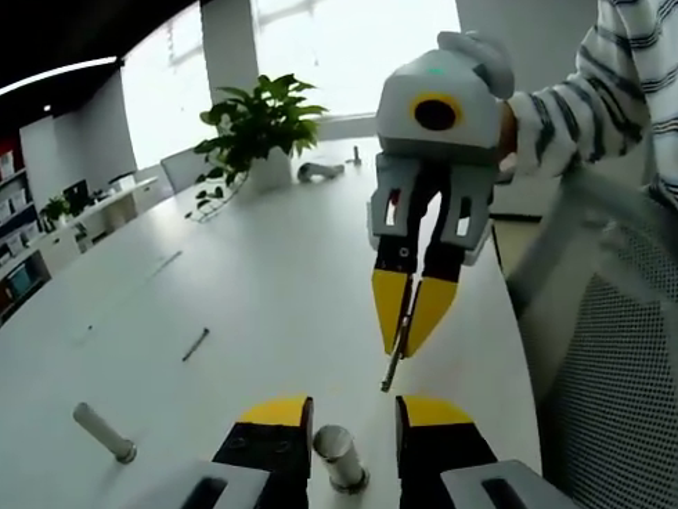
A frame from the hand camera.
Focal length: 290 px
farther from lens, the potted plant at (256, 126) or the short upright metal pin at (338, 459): the potted plant
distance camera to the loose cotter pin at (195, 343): 28.7 centimeters
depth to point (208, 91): 249.7 centimeters
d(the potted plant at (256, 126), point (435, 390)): 81.5 centimeters
